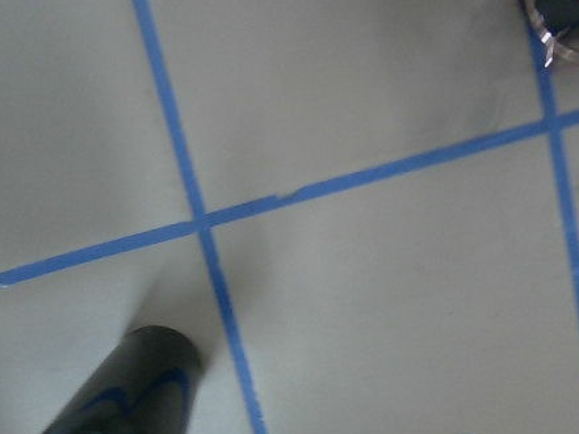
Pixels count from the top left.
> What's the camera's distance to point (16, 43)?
39.8 centimeters.
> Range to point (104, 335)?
42.6 centimeters.
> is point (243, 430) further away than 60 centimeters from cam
No.
